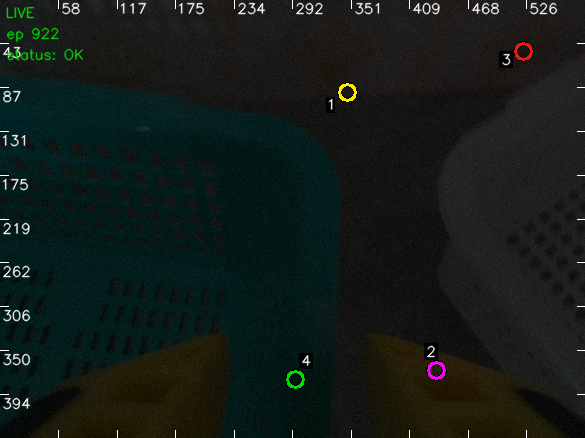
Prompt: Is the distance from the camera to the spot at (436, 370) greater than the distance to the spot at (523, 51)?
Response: No

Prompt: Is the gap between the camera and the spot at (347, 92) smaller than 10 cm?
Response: No

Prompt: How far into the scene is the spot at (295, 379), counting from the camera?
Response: 10 cm or so.

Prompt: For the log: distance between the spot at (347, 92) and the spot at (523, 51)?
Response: Approximately 13 cm.

